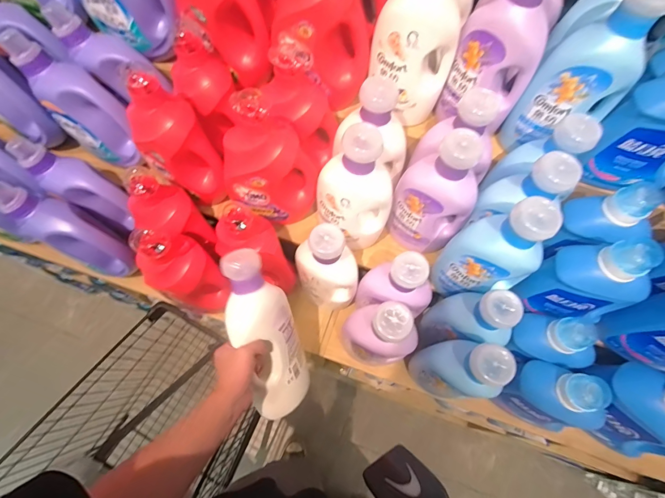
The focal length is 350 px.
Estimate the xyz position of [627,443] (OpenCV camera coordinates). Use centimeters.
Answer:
(60.0, 39.6, 71.4)

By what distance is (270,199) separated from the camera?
716mm

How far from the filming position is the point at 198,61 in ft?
2.13

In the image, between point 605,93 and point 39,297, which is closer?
point 605,93

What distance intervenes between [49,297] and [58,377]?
0.44m

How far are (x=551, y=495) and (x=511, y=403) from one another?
1.15 meters

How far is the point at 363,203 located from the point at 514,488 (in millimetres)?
1519

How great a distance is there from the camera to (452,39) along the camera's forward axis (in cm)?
58.3

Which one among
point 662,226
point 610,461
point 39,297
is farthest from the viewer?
point 39,297

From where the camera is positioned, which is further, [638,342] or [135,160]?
[135,160]

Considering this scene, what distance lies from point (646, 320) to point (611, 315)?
0.202ft

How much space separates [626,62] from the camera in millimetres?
540

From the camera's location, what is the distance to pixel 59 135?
0.85 m

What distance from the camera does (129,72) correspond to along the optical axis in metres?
0.56

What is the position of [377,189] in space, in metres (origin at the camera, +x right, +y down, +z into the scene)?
(0.077, -0.103, 0.606)

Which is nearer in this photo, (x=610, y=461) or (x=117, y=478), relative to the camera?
(x=117, y=478)

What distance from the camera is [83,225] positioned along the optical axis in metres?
0.73

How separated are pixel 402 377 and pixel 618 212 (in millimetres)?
541

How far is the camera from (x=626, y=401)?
25.44 inches

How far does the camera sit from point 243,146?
0.60 m

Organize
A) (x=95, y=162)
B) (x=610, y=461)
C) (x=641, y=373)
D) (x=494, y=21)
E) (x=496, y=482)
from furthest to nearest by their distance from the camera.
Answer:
(x=496, y=482) → (x=610, y=461) → (x=95, y=162) → (x=641, y=373) → (x=494, y=21)

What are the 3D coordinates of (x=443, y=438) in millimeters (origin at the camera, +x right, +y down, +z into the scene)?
(453, 776, 1436)

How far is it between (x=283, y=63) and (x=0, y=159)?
0.74 metres
